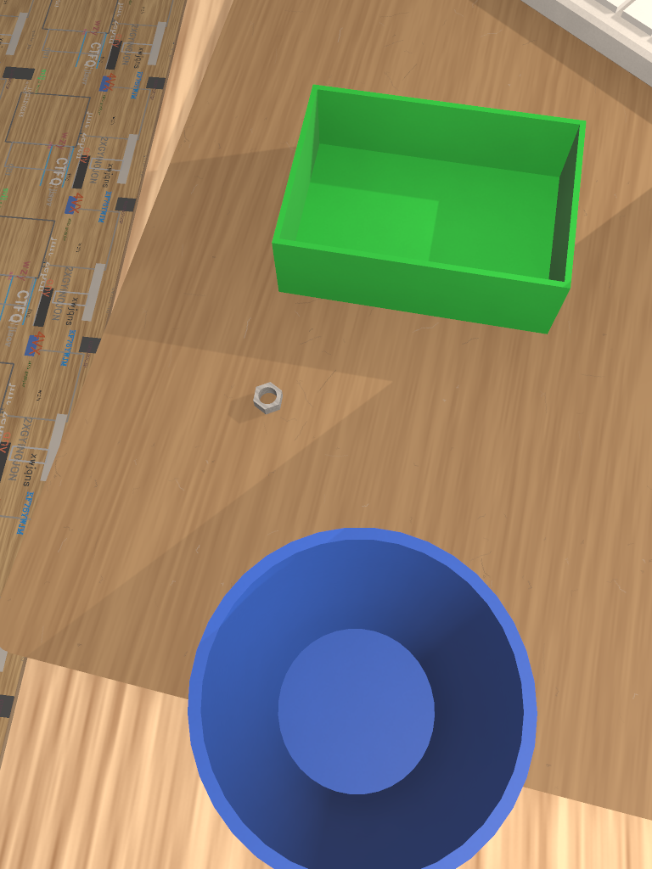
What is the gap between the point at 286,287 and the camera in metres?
0.301

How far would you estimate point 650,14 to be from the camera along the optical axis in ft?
1.091

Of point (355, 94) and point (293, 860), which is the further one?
point (355, 94)

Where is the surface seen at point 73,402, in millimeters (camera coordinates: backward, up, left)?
(-1272, 52, 412)

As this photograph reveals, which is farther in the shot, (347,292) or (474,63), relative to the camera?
(474,63)

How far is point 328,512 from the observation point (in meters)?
0.273

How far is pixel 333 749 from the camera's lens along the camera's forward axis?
24.1 cm

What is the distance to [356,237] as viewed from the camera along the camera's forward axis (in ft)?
1.020

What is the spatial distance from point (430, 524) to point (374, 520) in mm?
19

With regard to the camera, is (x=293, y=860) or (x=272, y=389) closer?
(x=293, y=860)

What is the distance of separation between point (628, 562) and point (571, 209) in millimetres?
125

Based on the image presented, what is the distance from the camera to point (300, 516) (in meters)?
0.273

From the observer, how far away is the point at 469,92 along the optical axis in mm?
341

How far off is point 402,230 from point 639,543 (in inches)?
5.84

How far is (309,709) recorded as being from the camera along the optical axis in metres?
0.246

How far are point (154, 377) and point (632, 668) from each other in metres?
0.195

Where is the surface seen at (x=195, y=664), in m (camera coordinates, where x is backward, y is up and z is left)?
(-0.180, -0.053, 0.030)

